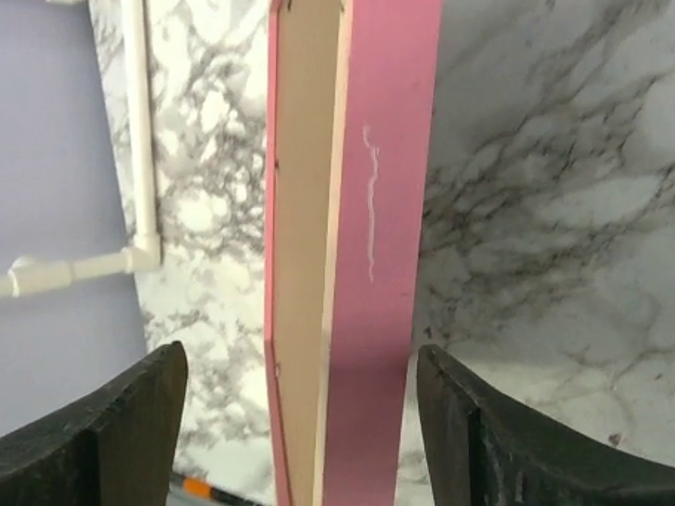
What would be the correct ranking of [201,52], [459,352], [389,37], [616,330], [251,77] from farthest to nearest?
[201,52] → [251,77] → [459,352] → [616,330] → [389,37]

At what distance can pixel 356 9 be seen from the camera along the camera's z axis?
10.6cm

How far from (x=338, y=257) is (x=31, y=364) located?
2.590 feet

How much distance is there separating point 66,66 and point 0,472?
90.5 centimetres

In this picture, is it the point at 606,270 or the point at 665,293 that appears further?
the point at 606,270

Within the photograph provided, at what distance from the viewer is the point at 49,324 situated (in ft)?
2.596

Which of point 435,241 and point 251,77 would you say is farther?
point 251,77

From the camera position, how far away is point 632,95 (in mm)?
339

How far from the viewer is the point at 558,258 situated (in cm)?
38.1

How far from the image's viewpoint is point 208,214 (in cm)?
67.2

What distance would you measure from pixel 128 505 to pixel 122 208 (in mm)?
838

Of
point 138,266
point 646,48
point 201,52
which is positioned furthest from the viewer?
point 138,266

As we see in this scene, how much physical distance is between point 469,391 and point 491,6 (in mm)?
352

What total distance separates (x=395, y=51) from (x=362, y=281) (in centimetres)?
4.4

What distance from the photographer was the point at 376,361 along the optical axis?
12.3cm

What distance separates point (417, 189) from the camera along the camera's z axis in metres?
0.113

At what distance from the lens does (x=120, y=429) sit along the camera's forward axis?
0.100m

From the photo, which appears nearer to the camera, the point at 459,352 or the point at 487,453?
the point at 487,453

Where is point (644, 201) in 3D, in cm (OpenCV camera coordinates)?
(17.7, -3.0, 34.0)

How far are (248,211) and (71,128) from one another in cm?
39.5

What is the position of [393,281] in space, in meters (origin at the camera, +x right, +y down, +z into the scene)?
(0.011, 0.006, 0.118)

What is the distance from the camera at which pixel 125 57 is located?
28.12 inches

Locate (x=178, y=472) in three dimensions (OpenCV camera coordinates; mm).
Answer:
(-230, 317, 817)
